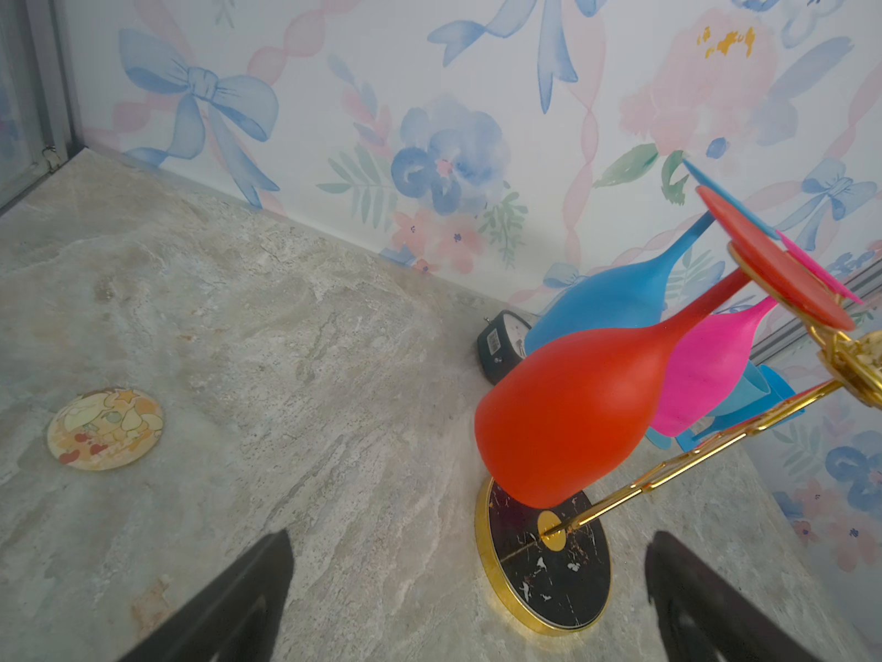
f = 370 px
In the gripper's forward direction, the gap from the tips to the round coaster at [107, 428] measures 14.3 cm.
With respect to the fingers, the dark alarm clock at [500, 343] is located on the right.
For the fingertips to be even with the dark alarm clock at [500, 343], the arm must advance 35.7 cm.
Centering the tool tip on the round coaster at [107, 428] calls for a sideways translation of 24.4 cm left.
